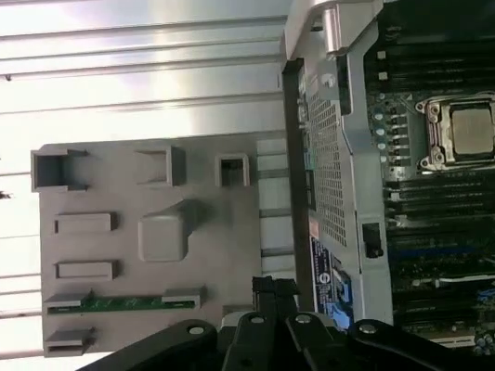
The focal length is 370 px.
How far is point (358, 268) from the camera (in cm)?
20.7
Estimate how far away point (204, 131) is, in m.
0.374
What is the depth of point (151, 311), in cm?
35.8
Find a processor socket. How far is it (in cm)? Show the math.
Location: (469, 127)
Endpoints: (465, 95), (471, 169)
Apparent size = sqrt((471 - 465)^2 + (169 - 95)^2) = 74 px
Physical size: about 7.3 cm
Depth = focal length * physical size / apparent size = 370 * 7.3 / 74 = 36.5 cm
